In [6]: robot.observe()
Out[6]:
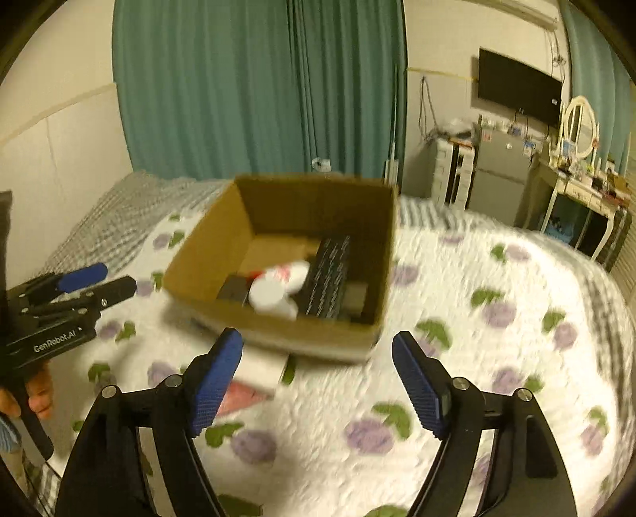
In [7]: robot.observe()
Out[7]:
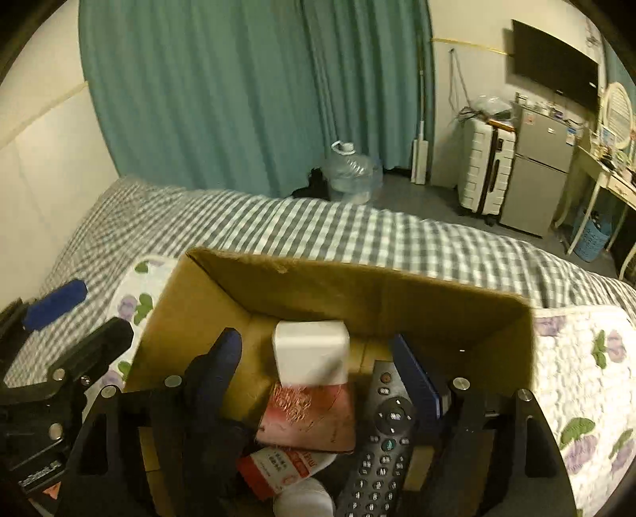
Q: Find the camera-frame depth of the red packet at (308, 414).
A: 15.0 cm
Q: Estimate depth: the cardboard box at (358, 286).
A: 13.1 cm
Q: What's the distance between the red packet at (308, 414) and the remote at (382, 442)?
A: 5.5 cm
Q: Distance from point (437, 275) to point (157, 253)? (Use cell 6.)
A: 46.7 cm
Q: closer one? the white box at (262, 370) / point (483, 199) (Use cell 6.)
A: the white box at (262, 370)
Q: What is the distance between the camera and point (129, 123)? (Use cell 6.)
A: 68.8 cm
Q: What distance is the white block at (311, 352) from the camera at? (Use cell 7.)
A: 16.4 cm
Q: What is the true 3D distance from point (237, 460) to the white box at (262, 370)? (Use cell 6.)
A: 10.1 cm
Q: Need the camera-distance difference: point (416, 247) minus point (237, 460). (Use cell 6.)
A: 19.1 cm
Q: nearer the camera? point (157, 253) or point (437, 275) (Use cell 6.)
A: point (437, 275)
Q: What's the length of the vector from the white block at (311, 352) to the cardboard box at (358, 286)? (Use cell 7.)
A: 6.5 cm
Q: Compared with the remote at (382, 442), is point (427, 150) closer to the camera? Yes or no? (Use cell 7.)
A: no
